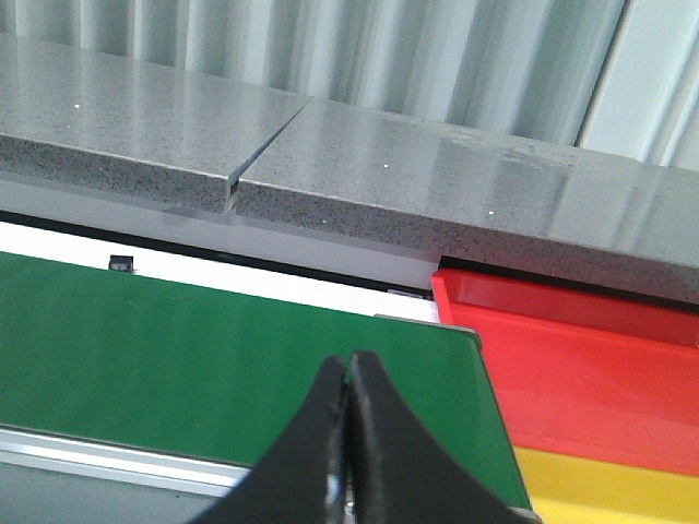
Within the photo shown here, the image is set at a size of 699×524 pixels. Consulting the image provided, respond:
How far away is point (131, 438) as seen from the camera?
24.6 cm

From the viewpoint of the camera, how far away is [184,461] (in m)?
0.242

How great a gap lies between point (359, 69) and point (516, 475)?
94.7cm

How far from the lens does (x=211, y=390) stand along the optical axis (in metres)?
0.284

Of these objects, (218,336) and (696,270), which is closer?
(218,336)

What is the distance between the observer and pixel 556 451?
0.343 meters

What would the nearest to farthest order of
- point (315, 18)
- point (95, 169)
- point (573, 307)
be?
point (95, 169) < point (573, 307) < point (315, 18)

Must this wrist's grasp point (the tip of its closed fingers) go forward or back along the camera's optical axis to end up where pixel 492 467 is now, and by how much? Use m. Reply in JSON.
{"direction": "forward", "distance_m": 0.155}

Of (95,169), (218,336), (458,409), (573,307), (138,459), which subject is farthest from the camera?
(573,307)

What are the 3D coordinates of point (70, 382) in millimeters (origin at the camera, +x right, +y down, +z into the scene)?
(-138, 67, 271)

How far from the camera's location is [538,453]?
1.122ft

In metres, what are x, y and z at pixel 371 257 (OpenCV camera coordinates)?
(0.026, 0.008, 0.557)

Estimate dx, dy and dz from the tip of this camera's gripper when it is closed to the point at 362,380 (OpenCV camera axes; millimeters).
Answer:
(0, -8, -18)

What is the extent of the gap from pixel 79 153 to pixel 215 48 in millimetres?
649

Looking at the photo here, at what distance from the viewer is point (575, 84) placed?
1016 mm

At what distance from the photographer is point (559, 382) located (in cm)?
46.8

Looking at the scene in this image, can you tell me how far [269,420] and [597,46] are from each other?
38.71 inches

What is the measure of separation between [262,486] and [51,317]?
0.972 ft

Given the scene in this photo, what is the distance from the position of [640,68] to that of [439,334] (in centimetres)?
85.7

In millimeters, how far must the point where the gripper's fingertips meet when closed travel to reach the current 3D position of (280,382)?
193

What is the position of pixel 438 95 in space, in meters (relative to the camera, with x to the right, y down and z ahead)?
(0.182, -0.304, 1.067)

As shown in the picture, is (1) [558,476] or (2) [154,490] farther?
(1) [558,476]

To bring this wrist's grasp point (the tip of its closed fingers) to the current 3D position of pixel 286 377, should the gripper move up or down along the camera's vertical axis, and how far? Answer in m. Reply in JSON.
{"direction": "down", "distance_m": 0.041}

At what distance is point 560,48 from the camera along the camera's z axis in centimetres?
101.4

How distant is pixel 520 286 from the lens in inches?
21.68

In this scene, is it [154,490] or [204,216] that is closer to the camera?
[154,490]

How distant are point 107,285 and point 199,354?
0.309 feet
